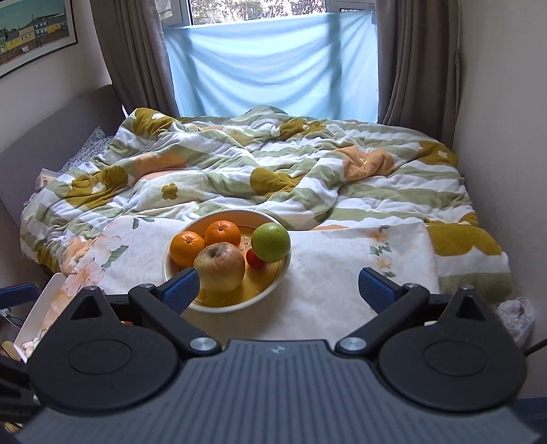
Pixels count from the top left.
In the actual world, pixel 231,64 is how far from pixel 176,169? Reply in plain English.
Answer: A straight line from pixel 231,64 to pixel 176,169 would be 829 mm long.
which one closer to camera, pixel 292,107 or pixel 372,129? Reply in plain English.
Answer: Between pixel 292,107 and pixel 372,129, the lens is nearest to pixel 372,129.
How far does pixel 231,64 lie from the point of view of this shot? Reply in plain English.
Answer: From the viewpoint of this photo, pixel 231,64 is 1352 mm away.
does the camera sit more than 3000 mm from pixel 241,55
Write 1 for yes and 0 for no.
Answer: 0
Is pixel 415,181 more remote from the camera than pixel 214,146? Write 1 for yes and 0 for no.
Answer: 0
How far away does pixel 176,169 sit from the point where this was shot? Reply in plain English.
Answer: Measured from the camera, pixel 176,169 is 968 mm away.
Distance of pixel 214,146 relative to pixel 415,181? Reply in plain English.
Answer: The distance of pixel 415,181 from pixel 214,146 is about 776 mm.
